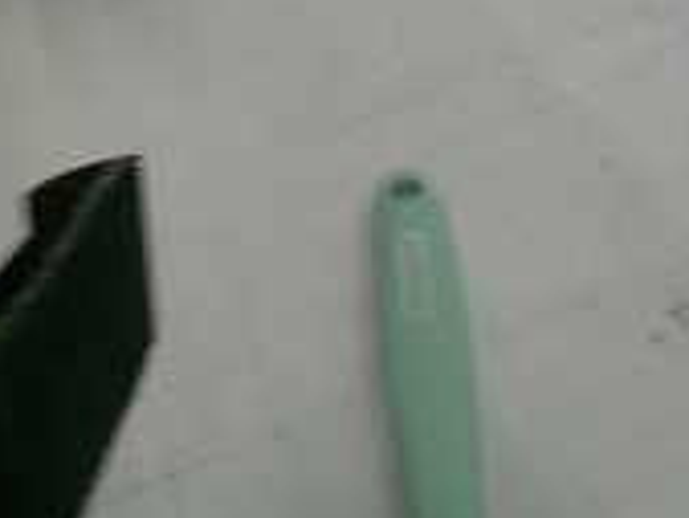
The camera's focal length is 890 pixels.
Looking at the spot at pixel 254,377 and the spot at pixel 426,10, what sits nearer the lens is the spot at pixel 254,377.
The spot at pixel 462,365 lies at roughly 182 millimeters from the camera.
Relative to the camera, the spot at pixel 169,112 sits at a depth of 255 millimeters.
The image puts the spot at pixel 646,507 at a depth of 163 millimeters.
In this image, the depth of the spot at pixel 609,254 is roughly 198 millimeters.
